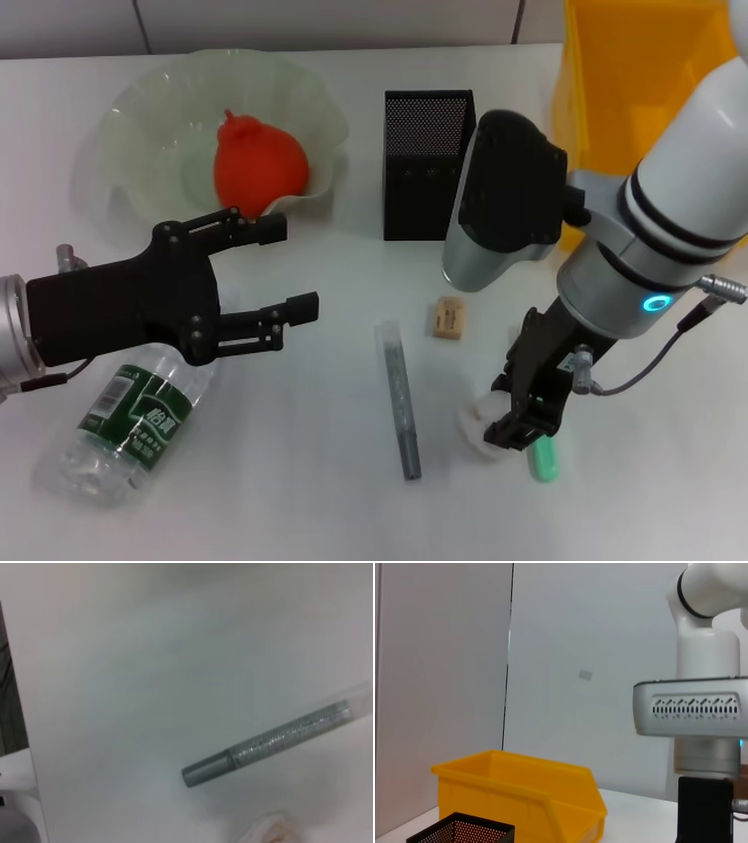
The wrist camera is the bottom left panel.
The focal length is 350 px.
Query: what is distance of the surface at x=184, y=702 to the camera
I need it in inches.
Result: Roughly 9 in.
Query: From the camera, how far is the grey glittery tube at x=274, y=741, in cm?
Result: Roughly 22 cm.
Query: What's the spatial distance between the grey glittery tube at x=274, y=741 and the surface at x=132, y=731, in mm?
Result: Roughly 92 mm.
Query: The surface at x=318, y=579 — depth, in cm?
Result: Roughly 24 cm.
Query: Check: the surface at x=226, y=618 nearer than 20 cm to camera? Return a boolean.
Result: False
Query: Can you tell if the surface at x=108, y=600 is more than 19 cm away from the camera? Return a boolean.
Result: True
